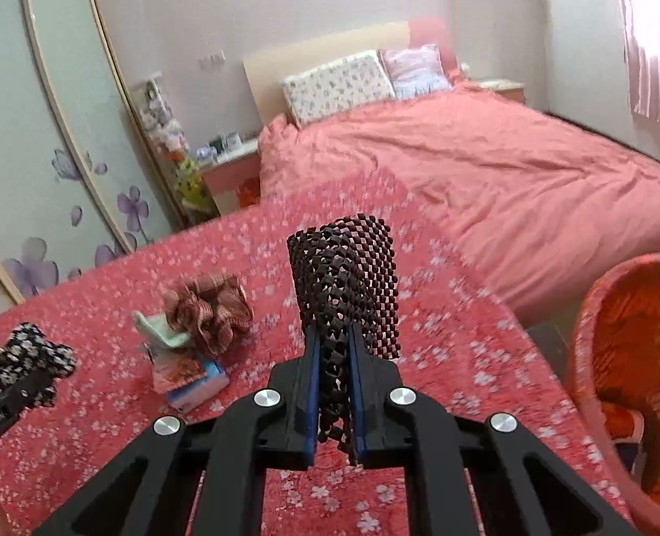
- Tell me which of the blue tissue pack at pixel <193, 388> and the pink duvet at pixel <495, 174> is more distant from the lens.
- The pink duvet
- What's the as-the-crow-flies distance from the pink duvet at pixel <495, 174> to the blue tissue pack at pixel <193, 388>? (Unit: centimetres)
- 97.5 centimetres
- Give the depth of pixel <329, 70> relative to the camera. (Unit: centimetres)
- 176.0 centimetres
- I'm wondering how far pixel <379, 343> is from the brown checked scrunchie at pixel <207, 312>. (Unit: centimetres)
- 15.9 centimetres
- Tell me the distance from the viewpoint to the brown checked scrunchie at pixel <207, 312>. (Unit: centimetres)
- 24.3 centimetres
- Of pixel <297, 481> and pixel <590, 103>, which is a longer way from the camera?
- Pixel <590, 103>
